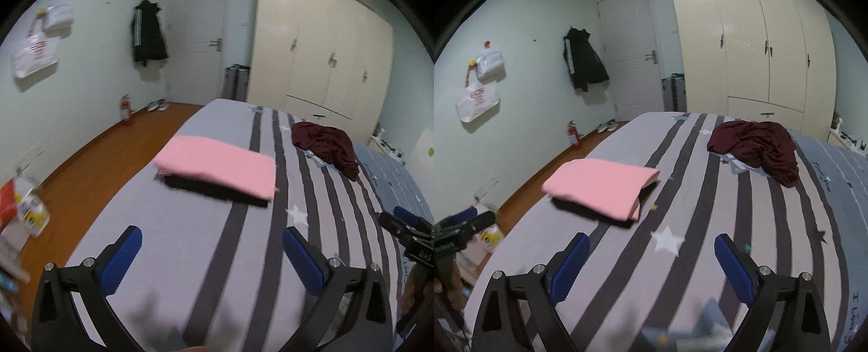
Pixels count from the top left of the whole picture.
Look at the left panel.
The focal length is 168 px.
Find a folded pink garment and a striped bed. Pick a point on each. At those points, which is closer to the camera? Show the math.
Folded pink garment: at (217, 169), depth ≈ 40.0 cm
Striped bed: at (174, 232), depth ≈ 32.8 cm
Compare the depths: 32.8 < 40.0
Closer: striped bed
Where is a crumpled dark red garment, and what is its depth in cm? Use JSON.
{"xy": [328, 146], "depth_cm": 58.7}
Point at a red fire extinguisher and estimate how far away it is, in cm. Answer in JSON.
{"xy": [125, 110], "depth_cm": 157.2}
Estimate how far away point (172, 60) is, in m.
1.890
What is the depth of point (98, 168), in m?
1.129
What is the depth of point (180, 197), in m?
0.400
